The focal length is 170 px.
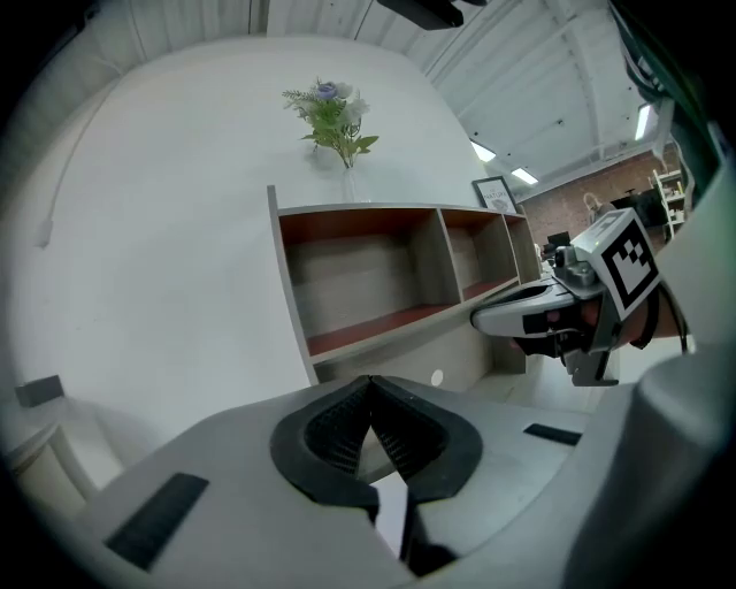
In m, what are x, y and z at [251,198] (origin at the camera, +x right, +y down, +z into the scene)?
(-0.275, -0.228, 0.337)

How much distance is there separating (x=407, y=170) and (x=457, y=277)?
1.378ft

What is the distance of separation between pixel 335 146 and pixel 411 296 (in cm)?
41.9

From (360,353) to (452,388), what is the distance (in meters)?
0.34

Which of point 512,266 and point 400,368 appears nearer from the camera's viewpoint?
point 400,368

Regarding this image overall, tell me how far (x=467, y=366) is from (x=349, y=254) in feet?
1.68

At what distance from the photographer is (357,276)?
1.363 feet

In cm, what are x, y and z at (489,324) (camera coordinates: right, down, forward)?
(13.0, 3.3, 16.3)

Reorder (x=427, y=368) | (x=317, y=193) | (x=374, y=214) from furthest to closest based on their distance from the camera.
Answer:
(x=427, y=368) → (x=317, y=193) → (x=374, y=214)

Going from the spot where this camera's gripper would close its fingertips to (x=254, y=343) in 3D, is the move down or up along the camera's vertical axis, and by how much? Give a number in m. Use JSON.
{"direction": "down", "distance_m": 0.050}

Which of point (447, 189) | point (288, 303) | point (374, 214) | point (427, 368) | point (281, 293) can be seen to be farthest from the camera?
point (447, 189)

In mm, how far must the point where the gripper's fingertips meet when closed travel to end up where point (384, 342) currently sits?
308

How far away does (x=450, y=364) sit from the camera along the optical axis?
48.1cm

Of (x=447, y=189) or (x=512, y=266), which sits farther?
(x=447, y=189)

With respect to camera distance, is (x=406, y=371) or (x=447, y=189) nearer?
(x=406, y=371)

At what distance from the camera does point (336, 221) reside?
309 mm

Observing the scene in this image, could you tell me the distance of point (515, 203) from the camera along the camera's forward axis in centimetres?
58.6

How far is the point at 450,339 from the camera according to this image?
48.6 centimetres

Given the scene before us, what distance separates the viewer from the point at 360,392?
9.3cm

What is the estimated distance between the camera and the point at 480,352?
53.8 centimetres

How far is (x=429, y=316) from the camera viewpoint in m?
0.32

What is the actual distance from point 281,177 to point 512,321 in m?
0.53

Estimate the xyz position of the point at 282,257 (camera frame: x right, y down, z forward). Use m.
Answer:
(-0.121, -0.054, 0.231)

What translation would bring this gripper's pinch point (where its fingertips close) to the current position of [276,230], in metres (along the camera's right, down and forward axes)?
(-0.141, -0.147, 0.120)

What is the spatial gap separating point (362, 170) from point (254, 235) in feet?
1.14

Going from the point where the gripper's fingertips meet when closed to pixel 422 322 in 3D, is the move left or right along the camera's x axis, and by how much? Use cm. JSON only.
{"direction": "right", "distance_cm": 9.3}

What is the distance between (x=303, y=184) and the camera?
15.15 inches
